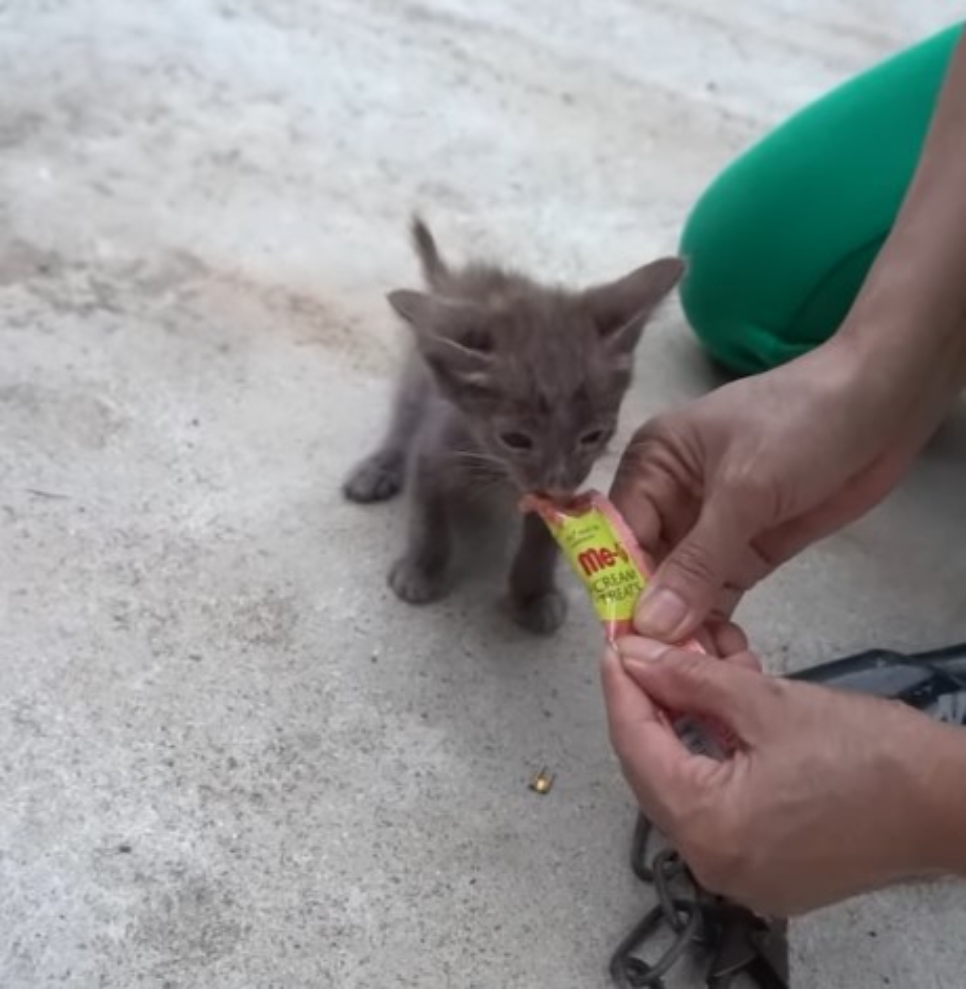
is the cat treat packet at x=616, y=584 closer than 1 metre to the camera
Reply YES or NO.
YES
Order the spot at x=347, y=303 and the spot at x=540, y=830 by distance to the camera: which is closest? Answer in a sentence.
Between the spot at x=347, y=303 and the spot at x=540, y=830, the lens is nearest to the spot at x=540, y=830.
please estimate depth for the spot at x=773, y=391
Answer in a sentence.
The scene depth at the spot at x=773, y=391 is 0.626 metres.
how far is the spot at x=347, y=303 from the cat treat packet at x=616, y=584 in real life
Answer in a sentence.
Measured in 3D, the distance from the cat treat packet at x=616, y=584 to the spot at x=347, y=303 is 0.303 metres.
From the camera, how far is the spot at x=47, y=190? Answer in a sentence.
Judging by eye, the spot at x=47, y=190 is 0.881 metres from the camera.
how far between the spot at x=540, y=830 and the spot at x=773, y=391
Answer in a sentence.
distance from the spot at x=540, y=830 to the spot at x=773, y=391 is roughly 0.162 metres
